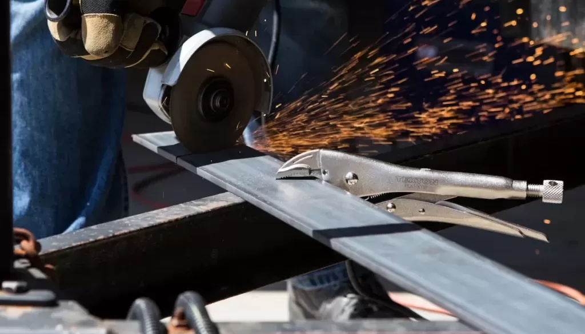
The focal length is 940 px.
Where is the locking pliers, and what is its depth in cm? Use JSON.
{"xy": [421, 189], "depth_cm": 80.4}
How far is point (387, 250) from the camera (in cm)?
68.8
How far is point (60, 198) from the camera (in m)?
1.06
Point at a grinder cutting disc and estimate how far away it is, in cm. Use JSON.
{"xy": [212, 97], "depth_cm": 91.1}
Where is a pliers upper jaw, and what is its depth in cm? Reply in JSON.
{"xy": [301, 166], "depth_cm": 82.7}
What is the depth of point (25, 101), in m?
1.03
